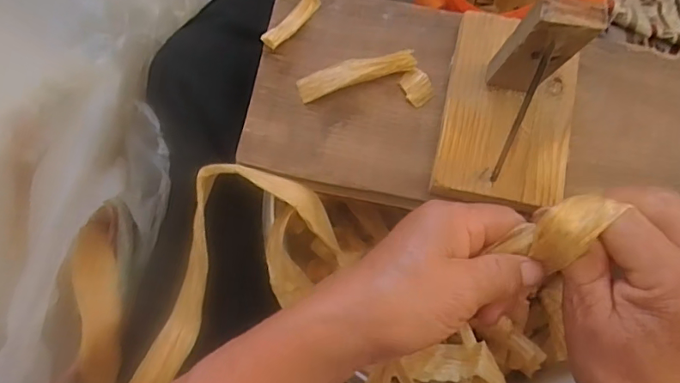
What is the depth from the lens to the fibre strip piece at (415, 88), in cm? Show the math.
Opposite edges: (408, 71), (425, 104)
Actual size across the line of sight ≈ 2.8 cm
Apparent size = √((425 - 408)² + (104 - 71)²) = 37 px
Focal length ≈ 500 px
Depth = focal length × actual size / apparent size = 500 × 2.8 / 37 = 37.8 cm
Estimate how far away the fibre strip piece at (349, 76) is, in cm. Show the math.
Opposite edges: (298, 91), (413, 54)
Actual size across the line of sight ≈ 9.1 cm
Apparent size = √((413 - 298)² + (91 - 54)²) = 121 px
Depth = focal length × actual size / apparent size = 500 × 9.1 / 121 = 37.6 cm
